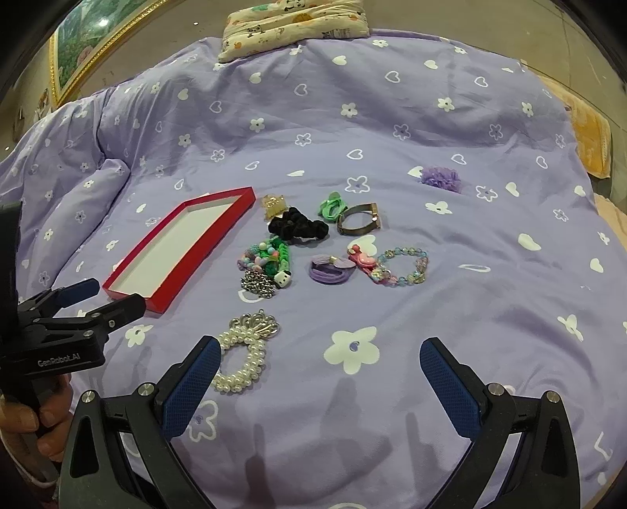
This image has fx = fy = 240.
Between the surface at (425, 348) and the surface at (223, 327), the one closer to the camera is the surface at (425, 348).
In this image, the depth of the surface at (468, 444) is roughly 11.0 cm.
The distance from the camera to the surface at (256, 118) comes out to 54.4 cm.
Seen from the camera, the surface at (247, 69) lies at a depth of 48.5 cm.
